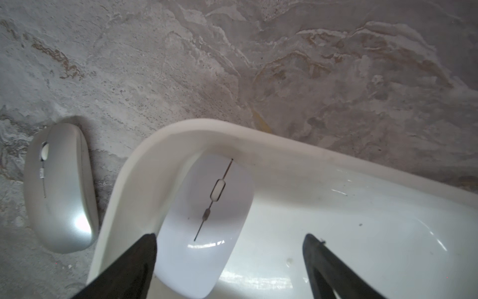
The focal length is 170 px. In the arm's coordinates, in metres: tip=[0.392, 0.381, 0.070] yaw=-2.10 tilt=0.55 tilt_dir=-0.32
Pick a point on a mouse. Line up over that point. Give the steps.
Mouse: at (206, 219)
Spot straight below the gripper: (235, 224)
Gap right in the image ≈ -0.021 m
Gap up in the image ≈ 0.003 m
Image right, in the arm's axes = (cos(yaw), sin(yaw)) = (cos(-2.10), sin(-2.10)) = (-0.505, -0.863)
Image up, in the arm's axes = (-sin(yaw), cos(yaw)) = (0.863, -0.505)
Move = gap right · image right + gap up · image up = -0.021 · (-0.505, -0.863) + 0.003 · (0.863, -0.505) = (0.013, 0.017) m
Goal = tip + move = (0.392, 0.381) + (0.013, 0.017) = (0.405, 0.398) m
Length of the move = √(0.013² + 0.017²) = 0.021 m
Lined up already (within 0.02 m)? 0.021 ≥ 0.02, so no
